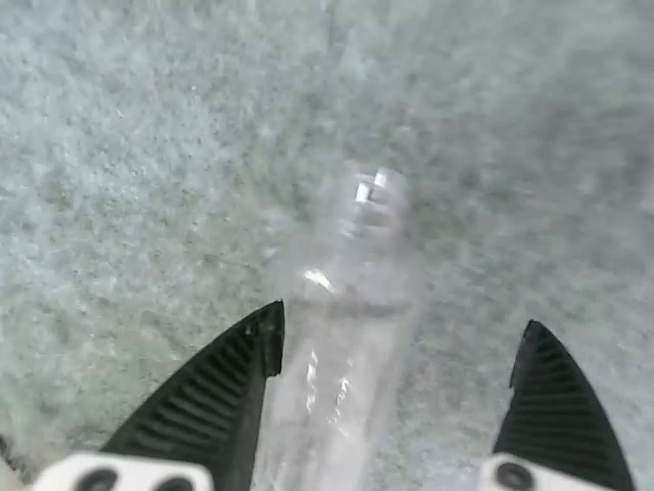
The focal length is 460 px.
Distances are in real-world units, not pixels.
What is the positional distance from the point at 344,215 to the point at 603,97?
78 mm

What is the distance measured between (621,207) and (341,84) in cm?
9.0

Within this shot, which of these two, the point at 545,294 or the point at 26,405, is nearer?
the point at 545,294

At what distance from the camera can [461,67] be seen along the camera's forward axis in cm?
12.4

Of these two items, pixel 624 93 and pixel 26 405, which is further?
pixel 26 405

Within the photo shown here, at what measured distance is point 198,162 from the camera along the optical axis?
141 mm

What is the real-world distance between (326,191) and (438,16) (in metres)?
0.056

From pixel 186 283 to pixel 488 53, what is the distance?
0.118 m

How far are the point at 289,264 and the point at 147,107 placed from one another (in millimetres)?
64

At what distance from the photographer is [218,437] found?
8.4cm

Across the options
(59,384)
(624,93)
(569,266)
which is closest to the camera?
(624,93)

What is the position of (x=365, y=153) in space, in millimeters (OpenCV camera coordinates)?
(8, -27, 135)

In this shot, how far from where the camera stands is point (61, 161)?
14.4cm

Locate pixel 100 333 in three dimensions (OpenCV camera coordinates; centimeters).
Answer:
(-8.8, 3.2, 17.1)

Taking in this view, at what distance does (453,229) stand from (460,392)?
6.8cm

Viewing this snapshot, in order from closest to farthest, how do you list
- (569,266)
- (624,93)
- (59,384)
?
1. (624,93)
2. (569,266)
3. (59,384)

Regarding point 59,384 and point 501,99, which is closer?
point 501,99

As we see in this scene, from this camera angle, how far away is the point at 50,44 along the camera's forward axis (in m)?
0.130

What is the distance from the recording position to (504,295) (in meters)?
0.153

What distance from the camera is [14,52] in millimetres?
131

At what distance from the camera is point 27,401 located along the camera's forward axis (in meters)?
0.191

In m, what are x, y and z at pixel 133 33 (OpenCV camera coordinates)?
(-0.056, -0.058, 0.127)

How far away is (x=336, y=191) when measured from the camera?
0.463 feet
